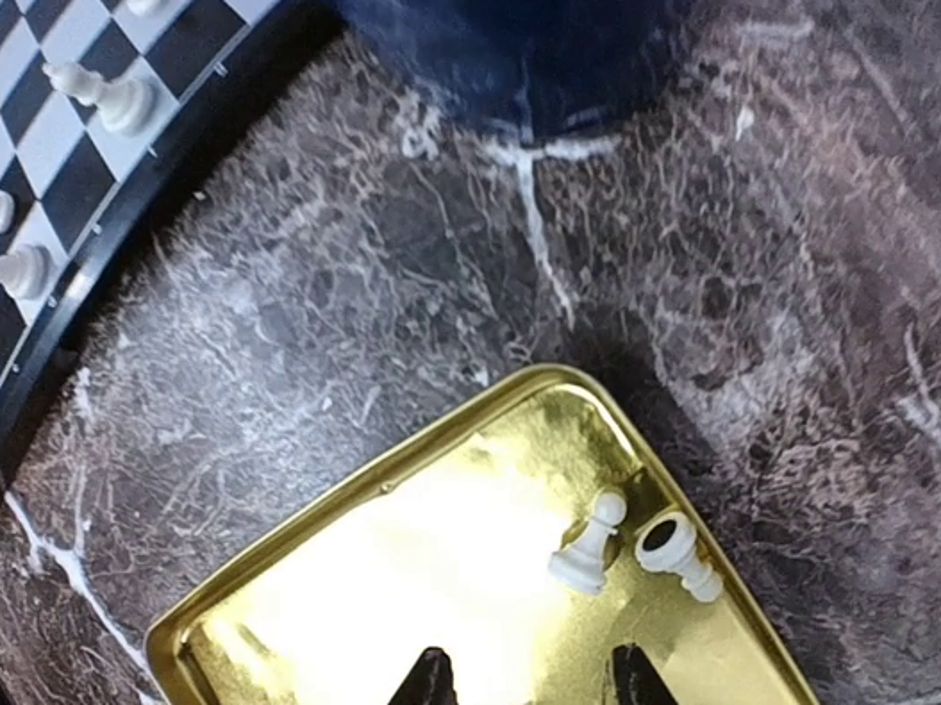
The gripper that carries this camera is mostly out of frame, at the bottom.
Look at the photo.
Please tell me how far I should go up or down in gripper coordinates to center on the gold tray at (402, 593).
Down by 1.4 inches.

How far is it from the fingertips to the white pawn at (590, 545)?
Roughly 2.0 inches.

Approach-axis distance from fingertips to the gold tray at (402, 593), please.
2.0 inches.

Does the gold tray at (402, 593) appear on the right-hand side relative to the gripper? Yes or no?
no

